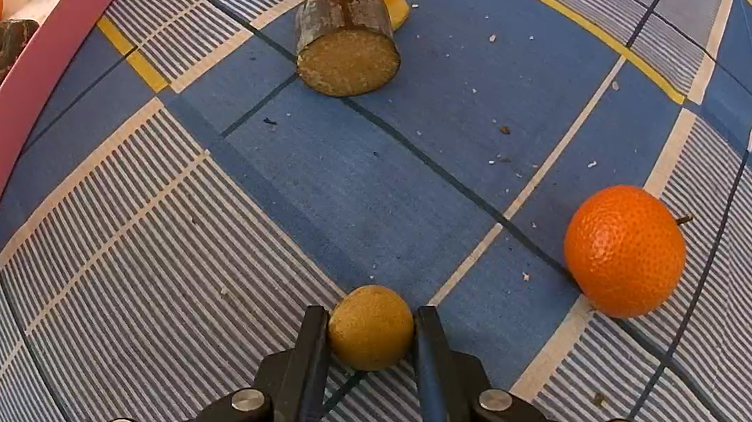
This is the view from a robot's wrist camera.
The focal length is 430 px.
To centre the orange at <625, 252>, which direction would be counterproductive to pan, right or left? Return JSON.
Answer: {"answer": "left"}
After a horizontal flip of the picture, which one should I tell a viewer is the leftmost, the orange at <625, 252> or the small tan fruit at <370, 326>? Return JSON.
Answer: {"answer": "the orange"}
